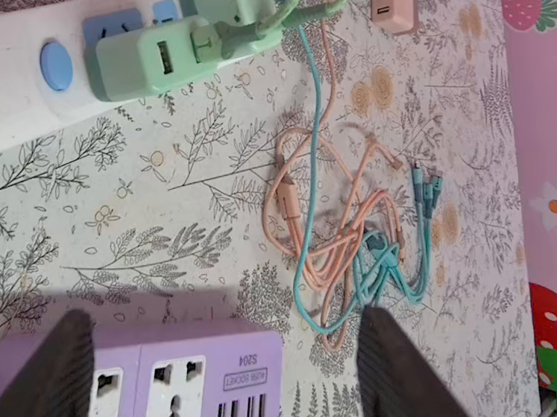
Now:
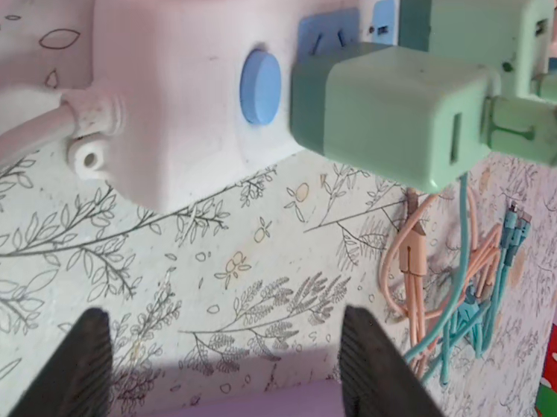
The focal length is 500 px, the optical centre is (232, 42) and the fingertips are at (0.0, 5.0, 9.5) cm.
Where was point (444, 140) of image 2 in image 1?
[155, 59]
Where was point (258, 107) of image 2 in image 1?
[54, 77]
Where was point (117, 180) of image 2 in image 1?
out of view
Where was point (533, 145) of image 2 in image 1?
[213, 49]
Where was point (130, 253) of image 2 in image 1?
[3, 205]
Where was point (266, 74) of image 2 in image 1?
[56, 56]
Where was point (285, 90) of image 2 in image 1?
[79, 66]
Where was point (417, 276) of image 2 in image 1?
[296, 219]
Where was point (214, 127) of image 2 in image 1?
[20, 91]
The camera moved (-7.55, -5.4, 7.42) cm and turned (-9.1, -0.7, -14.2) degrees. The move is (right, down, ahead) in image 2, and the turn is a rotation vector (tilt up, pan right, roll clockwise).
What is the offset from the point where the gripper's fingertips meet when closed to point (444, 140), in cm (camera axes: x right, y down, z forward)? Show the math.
Same point in image 1: (155, 59)
Lens distortion: small
Without the rotation = (155, 59) rotated by (9.1, 0.7, 14.2) degrees = (168, -39)
Disparity in x = 168 − 444 = -276 px
Pixels from centre = 168 − 232 = -64 px
Depth = (focal length × move right − pixels from centre × move ahead) / disparity = (500 × (-7.55) − (-64) × 7.42) / (-276) = (-3775 − (-474.88)) / (-276) = -3300.12 / (-276) = 12.0 cm
Right of the camera ≈ 5.1 cm
Down from the camera ≈ 2.2 cm
Offset = (right, down, depth) − fingertips = (5.1, 2.2, 12.0) − (0.0, 5.0, 9.5) = (5.1, -2.8, 2.5) cm
Would closing now pinch that exact spot? no
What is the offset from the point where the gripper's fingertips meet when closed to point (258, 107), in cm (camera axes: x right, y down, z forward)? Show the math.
Same point in image 1: (54, 77)
Lens distortion: small
Without the rotation = (54, 77) rotated by (9.1, 0.7, 14.2) degrees = (66, -46)
Disparity in x = 66 − 258 = -192 px
Pixels from centre = 66 − 232 = -166 px
Depth = (focal length × move right − pixels from centre × move ahead) / disparity = (500 × (-7.55) − (-166) × 7.42) / (-192) = (-3775 − (-1231.72)) / (-192) = -2543.28 / (-192) = 13.2 cm
Right of the camera = (x − centre x) × depth / focal length = (258 − 232) × 13.2 / 500 = 0.7 cm
Down from the camera = (y − centre y) × depth / focal length = (107 − 42) × 13.2 / 500 = 1.7 cm
Offset = (right, down, depth) − fingertips = (0.7, 1.7, 13.2) − (0.0, 5.0, 9.5) = (0.7, -3.3, 3.7) cm
Would closing now pinch that exact spot? no
